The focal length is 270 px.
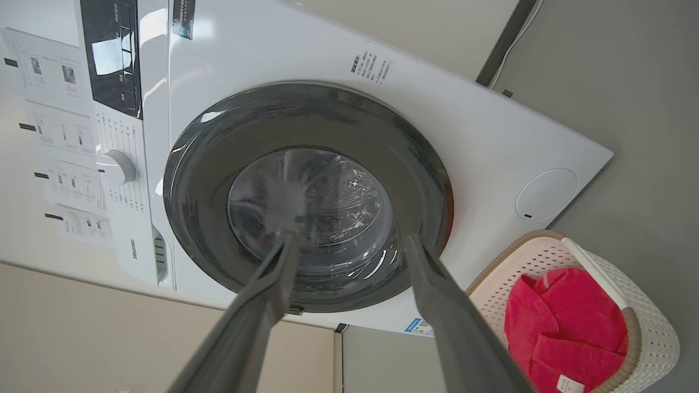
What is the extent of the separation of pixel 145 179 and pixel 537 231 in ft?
2.07

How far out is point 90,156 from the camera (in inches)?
27.08

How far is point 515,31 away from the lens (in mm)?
662

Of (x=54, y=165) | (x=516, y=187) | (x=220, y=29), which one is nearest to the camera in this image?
(x=220, y=29)

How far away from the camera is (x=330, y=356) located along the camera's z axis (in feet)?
4.24

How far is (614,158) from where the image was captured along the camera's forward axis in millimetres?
436

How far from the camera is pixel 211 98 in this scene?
359mm

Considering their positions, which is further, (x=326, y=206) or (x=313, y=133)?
(x=326, y=206)

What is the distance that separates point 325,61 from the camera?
0.34m

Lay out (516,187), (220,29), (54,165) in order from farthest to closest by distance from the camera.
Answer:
(54,165)
(516,187)
(220,29)

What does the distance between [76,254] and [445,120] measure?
4.196ft

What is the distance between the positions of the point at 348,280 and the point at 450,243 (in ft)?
0.72

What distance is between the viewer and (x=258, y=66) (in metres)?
0.34

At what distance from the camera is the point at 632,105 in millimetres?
434

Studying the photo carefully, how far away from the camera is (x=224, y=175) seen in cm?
40.8

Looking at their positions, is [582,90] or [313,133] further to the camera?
[582,90]

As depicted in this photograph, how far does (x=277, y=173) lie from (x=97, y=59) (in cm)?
28.0

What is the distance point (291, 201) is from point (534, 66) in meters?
0.67

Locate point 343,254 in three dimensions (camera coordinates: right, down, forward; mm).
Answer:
(-7, 119, 561)

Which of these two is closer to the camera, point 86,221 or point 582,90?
point 582,90

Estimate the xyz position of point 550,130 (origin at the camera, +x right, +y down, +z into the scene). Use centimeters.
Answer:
(30.7, -10.1, 39.3)

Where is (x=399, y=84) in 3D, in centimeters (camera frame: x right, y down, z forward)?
(6.9, -15.0, 35.0)

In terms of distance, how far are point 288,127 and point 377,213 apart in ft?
0.76
